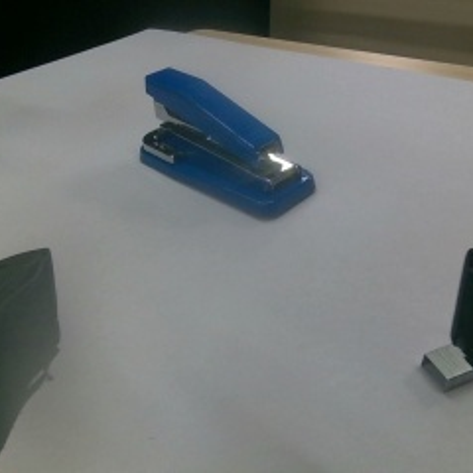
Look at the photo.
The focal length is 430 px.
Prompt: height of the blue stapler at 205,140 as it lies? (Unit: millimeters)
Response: I'd say 57 mm.

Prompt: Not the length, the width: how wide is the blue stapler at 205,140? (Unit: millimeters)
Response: It measures about 56 mm.

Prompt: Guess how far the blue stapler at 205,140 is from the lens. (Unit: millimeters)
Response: Looks like 287 mm.

